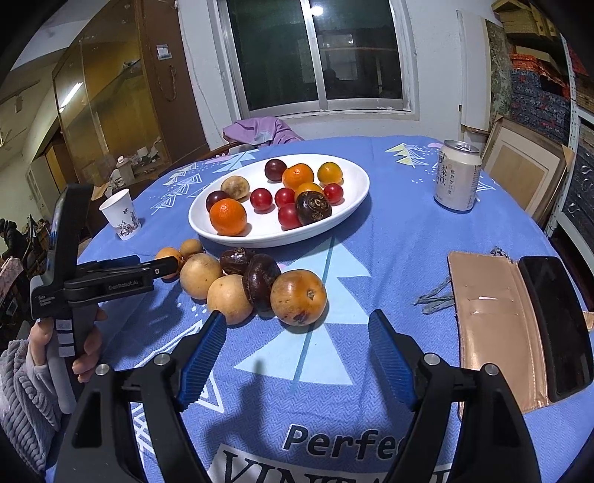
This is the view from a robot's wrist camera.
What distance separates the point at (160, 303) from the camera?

Maybe 21.8 cm.

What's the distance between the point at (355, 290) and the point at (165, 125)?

Somewhere around 132.0 cm.

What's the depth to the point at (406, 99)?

That's 106.3 cm.

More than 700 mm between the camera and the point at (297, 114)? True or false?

True

